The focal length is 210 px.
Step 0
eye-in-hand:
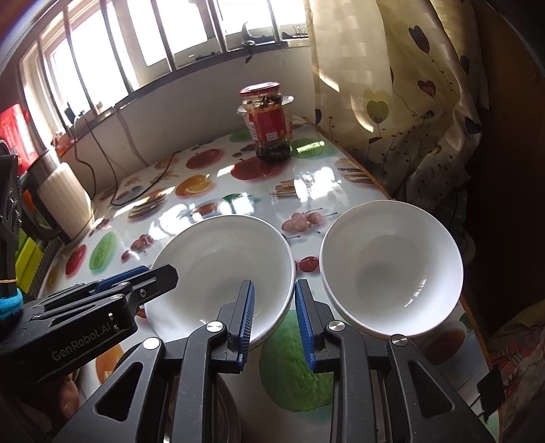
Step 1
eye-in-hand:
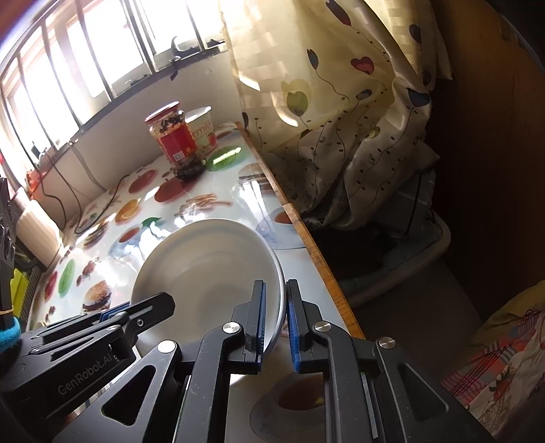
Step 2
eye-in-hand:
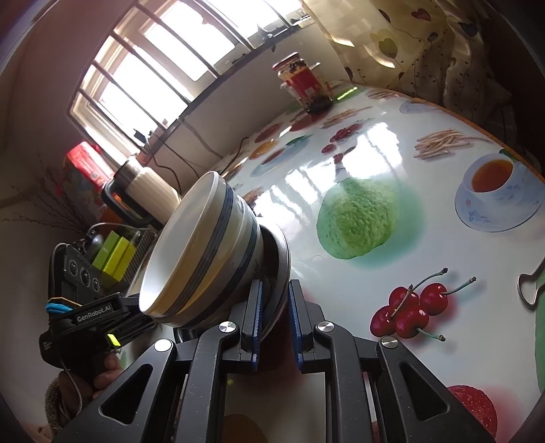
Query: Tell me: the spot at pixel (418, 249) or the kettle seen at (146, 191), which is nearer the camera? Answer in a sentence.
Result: The nearer to the camera, of the spot at pixel (418, 249) and the kettle seen at (146, 191), is the spot at pixel (418, 249).
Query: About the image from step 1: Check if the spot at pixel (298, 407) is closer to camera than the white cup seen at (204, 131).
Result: yep
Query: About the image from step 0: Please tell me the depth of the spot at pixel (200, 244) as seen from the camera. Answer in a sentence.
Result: The spot at pixel (200, 244) appears at a camera distance of 16.5 centimetres.
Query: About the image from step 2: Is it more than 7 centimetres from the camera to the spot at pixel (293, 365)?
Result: yep
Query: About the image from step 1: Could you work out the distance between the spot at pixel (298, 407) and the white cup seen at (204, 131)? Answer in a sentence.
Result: From the spot at pixel (298, 407) to the white cup seen at (204, 131) it is 43.5 centimetres.
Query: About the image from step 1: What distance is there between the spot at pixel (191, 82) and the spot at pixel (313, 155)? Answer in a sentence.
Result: A string stretched from the spot at pixel (191, 82) to the spot at pixel (313, 155) would measure 37.0 centimetres.
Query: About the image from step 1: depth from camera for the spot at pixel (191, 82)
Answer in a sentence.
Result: Looking through the camera, the spot at pixel (191, 82) is about 40.6 centimetres away.
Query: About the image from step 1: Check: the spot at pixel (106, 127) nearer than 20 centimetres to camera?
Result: nope
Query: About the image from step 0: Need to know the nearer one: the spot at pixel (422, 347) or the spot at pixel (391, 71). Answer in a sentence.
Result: Between the spot at pixel (391, 71) and the spot at pixel (422, 347), the nearer to the camera turns out to be the spot at pixel (422, 347).
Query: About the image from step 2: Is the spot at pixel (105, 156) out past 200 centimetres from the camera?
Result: nope
